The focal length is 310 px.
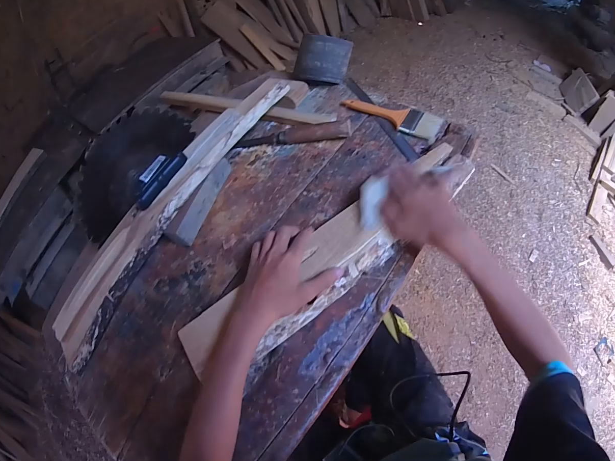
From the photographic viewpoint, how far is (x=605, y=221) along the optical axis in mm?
1004

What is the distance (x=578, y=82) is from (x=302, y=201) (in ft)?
7.11

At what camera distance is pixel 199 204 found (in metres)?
0.47

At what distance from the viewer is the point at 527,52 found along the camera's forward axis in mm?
1789

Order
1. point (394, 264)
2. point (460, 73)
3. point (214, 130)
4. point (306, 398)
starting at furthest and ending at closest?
point (460, 73), point (214, 130), point (394, 264), point (306, 398)

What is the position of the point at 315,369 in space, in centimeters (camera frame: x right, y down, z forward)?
(0.5, 16.4, 34.8)

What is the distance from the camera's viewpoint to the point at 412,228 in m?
0.36

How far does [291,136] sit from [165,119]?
241 mm

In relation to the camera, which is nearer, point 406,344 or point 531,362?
point 531,362

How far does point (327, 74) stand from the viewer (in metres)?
0.59

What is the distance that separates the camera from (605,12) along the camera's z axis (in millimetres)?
1337

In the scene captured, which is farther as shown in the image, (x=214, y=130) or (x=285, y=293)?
(x=214, y=130)

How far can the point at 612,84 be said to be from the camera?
1.03 meters

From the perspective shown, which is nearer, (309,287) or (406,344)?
(309,287)

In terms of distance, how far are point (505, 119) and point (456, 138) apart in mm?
1351

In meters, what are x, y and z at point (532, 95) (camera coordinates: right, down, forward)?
(1.446, -0.893, 1.522)

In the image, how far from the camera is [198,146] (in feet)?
1.52

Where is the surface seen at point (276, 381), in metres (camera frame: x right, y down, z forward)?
(-0.043, 0.178, 0.341)

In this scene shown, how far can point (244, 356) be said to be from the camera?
314 millimetres

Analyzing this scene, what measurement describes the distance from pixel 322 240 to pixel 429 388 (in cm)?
32.4

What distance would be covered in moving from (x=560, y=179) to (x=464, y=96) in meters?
0.76

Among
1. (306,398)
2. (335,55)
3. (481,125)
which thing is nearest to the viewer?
(306,398)

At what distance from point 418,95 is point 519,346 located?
1.70 metres
